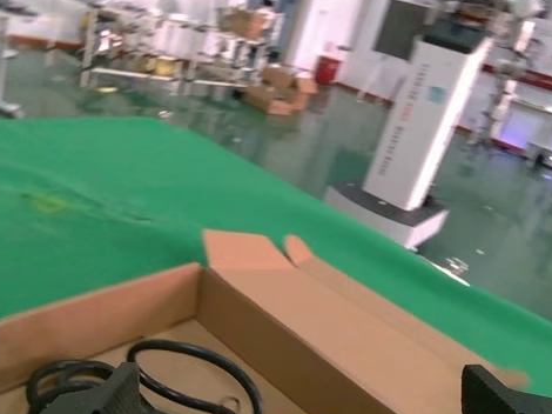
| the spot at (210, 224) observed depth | 600 mm |
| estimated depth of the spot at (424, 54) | 2221 mm |
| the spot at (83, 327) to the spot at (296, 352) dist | 159 mm |
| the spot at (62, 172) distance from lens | 611 mm |
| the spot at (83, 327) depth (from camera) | 329 mm |
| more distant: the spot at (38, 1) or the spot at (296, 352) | the spot at (38, 1) |
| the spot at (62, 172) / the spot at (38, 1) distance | 4157 mm |
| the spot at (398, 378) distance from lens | 394 mm |
